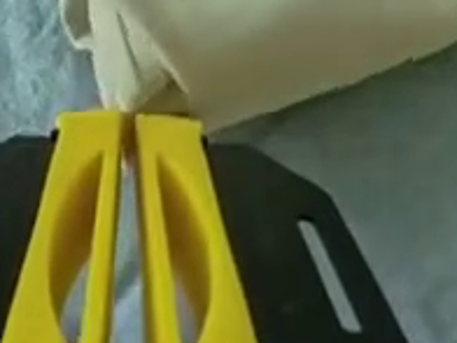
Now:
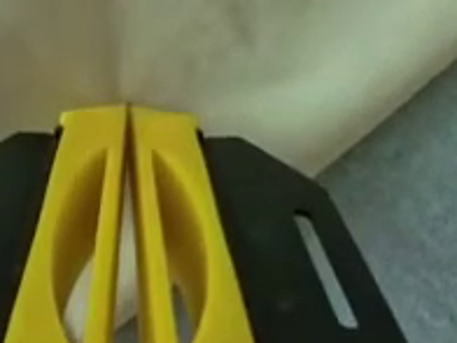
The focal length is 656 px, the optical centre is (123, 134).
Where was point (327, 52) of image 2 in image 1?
out of view
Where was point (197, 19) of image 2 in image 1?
out of view
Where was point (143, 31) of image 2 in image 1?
out of view
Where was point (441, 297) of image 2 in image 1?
out of view
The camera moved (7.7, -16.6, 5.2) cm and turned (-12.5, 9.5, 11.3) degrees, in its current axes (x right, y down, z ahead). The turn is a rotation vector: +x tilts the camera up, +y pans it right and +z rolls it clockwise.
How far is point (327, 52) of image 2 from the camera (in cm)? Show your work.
In image 1: out of view, so can't triangulate
Depth by eye ≈ 21.7 cm
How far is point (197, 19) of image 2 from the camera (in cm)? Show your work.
In image 1: out of view, so can't triangulate
Depth by eye ≈ 21.6 cm
